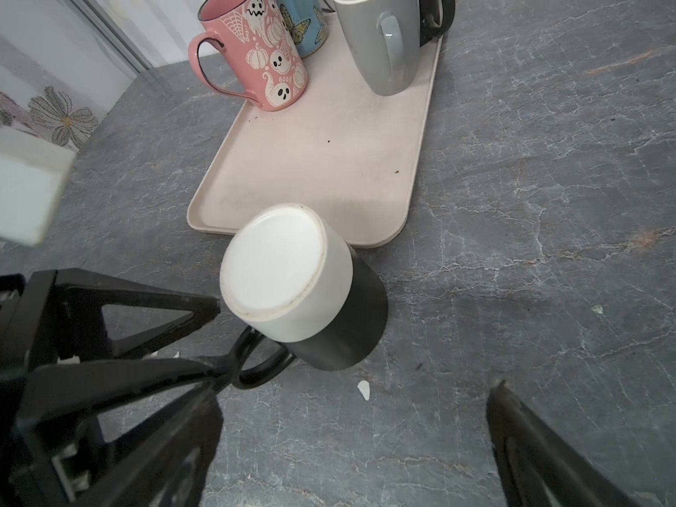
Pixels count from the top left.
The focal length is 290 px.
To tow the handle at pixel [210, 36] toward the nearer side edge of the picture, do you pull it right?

no

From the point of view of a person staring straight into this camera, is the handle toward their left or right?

right

